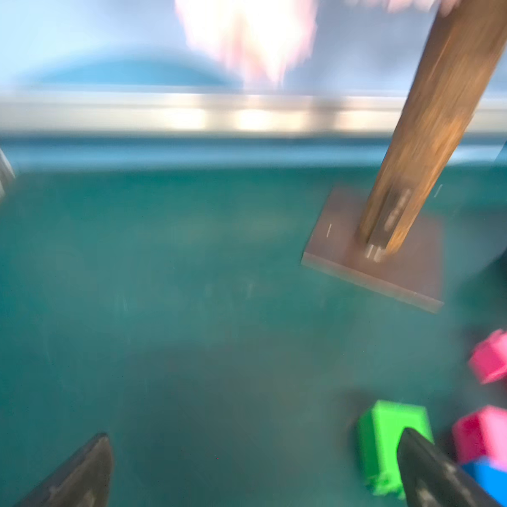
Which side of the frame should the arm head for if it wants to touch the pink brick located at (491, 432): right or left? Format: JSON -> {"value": "right"}
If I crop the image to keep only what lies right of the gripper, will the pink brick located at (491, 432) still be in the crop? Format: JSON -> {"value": "yes"}
